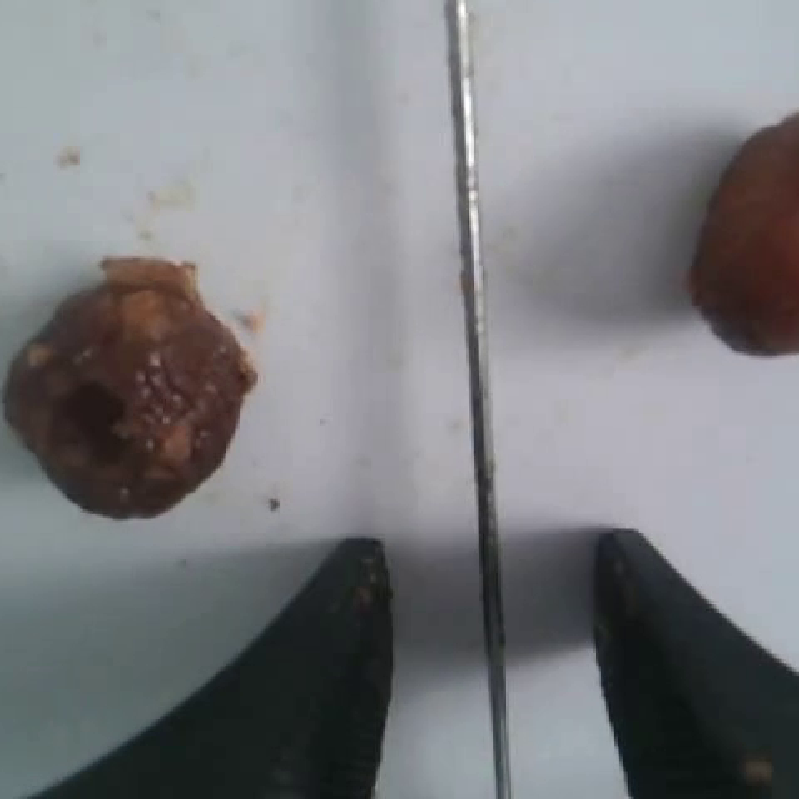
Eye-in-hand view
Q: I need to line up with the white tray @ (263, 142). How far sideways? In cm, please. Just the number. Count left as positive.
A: 2.8
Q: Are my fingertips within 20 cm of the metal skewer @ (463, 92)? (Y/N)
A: Y
